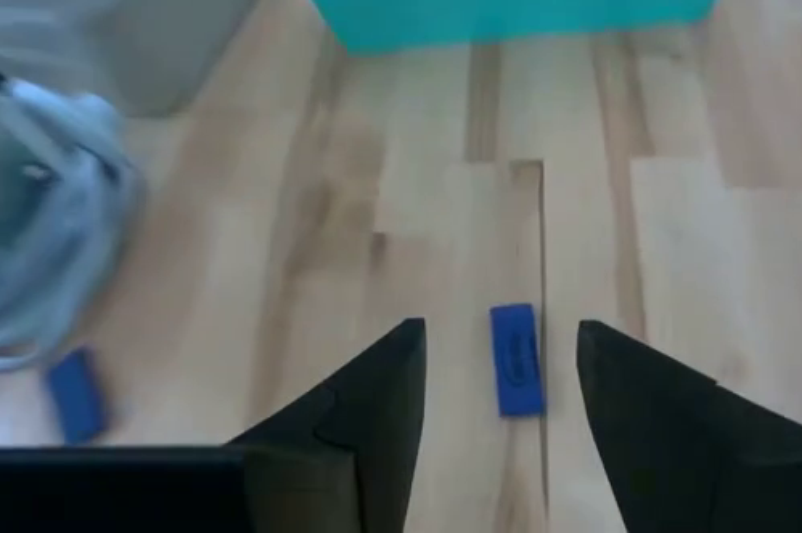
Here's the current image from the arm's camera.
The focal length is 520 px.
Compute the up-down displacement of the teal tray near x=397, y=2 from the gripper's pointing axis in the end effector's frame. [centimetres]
up: 8.8 cm
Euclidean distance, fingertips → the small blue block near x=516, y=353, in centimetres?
about 11.2 cm
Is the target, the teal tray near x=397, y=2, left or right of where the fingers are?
left
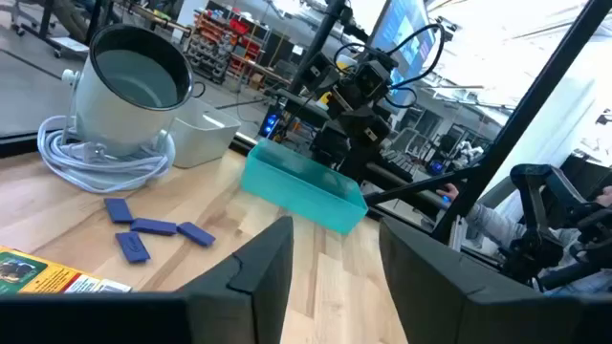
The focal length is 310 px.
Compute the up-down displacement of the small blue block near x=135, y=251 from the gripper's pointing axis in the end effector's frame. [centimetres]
down: 11.4 cm
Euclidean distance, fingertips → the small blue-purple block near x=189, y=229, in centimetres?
about 29.2 cm
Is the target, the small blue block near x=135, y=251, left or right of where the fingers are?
left
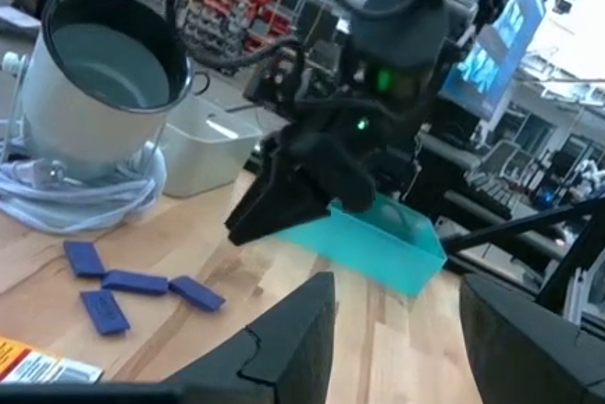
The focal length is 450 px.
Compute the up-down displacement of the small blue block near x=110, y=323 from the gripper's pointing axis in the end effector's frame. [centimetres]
down: 11.2 cm
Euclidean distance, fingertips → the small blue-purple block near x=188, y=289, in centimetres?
about 28.9 cm
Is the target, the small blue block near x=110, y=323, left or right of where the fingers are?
left
